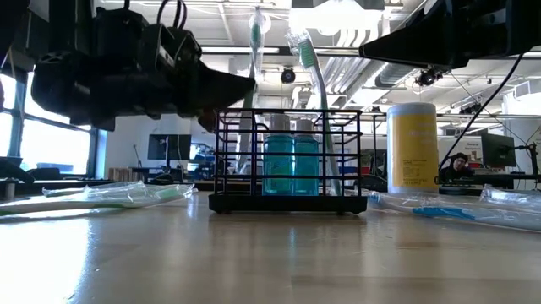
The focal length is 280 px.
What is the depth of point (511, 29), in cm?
18.3
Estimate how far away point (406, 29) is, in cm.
25.3
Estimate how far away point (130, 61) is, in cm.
36.3
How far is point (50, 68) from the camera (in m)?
0.332
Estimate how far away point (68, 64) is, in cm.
33.1
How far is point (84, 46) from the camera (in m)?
0.375
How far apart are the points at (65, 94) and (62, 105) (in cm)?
1.6
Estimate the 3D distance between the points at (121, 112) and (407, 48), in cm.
33.6
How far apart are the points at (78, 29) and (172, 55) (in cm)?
14.9
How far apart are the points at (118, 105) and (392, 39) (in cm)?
31.9
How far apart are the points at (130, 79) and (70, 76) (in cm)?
7.1
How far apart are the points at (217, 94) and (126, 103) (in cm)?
11.7
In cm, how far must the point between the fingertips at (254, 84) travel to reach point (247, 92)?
1.4
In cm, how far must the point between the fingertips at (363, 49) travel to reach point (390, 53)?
3.0
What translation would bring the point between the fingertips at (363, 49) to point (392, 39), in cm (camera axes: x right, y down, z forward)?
2.0, -0.1, -2.2
